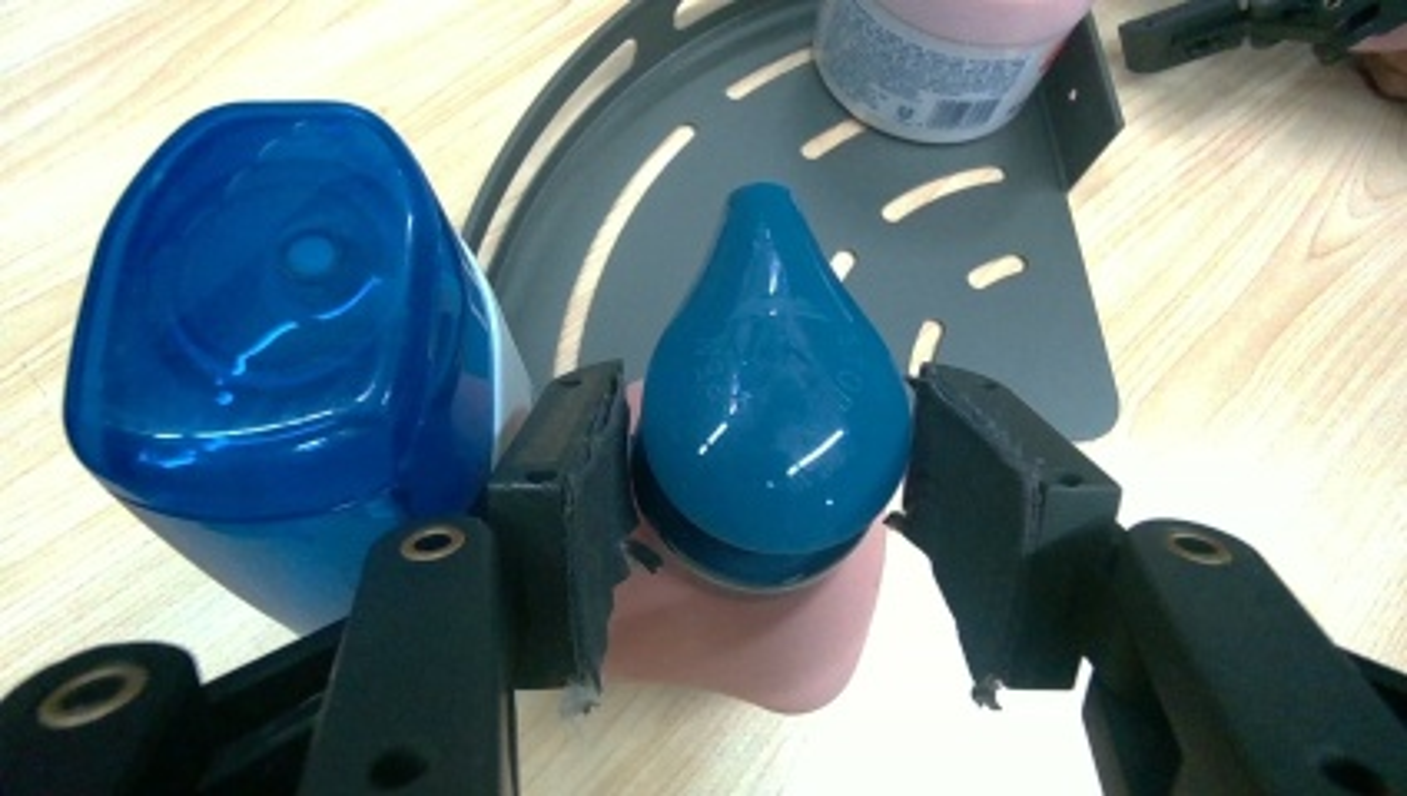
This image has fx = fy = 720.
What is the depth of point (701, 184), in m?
0.273
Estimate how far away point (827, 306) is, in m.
0.097
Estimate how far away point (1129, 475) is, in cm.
24.3
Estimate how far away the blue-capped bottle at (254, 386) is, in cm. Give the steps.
Actual size ≈ 3.9 cm
Edges: (131, 509), (436, 205)
Size in the image = √((436 − 131)² + (509 − 205)²) = 431 px
Distance = focal length × actual size / size in the image = 720 × 3.9 / 431 = 6.5 cm
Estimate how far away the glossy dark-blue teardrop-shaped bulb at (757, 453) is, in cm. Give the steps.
Actual size ≈ 4.4 cm
Edges: (700, 569), (842, 284)
Size in the image = √((842 − 700)² + (569 − 284)²) = 318 px
Distance = focal length × actual size / size in the image = 720 × 4.4 / 318 = 10.0 cm
